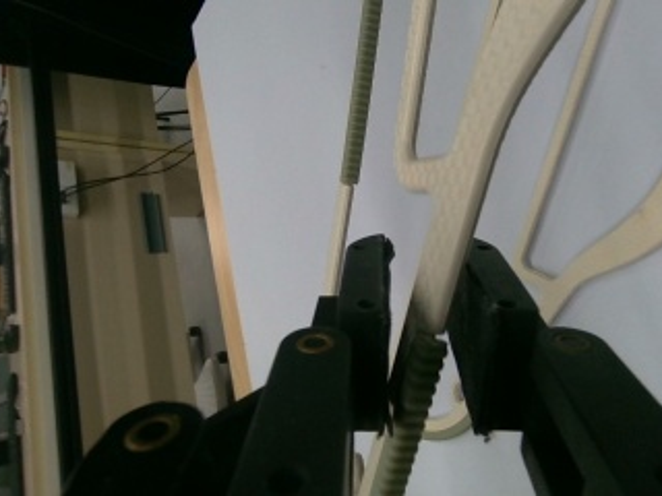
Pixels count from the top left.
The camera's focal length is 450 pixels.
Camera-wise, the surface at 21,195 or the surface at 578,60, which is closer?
surface at 578,60
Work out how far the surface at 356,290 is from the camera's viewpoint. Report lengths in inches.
3.4
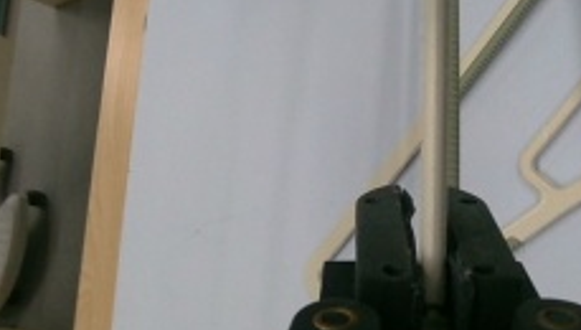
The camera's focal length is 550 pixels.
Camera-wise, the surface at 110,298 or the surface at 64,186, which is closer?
surface at 110,298
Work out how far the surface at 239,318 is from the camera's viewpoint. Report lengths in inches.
14.2
